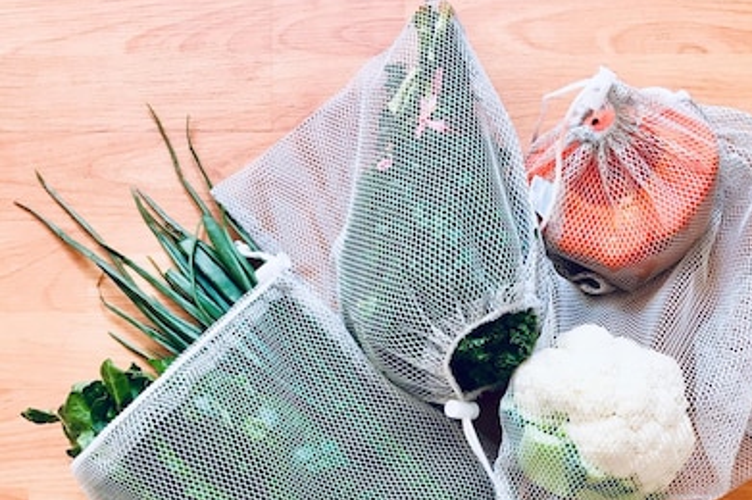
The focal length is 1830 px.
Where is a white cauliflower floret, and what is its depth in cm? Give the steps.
Pixel: (601, 420)
Edges: (512, 377), (685, 460)
Span in the image = sqrt((685 - 512)**2 + (460 - 377)**2) = 192 px
Actual span ~ 13.0 cm
Depth = focal length * actual span / span in the image = 1830 * 13.0 / 192 = 123.9 cm
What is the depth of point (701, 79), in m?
1.348
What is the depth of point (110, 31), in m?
1.349
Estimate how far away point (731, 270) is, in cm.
130.3
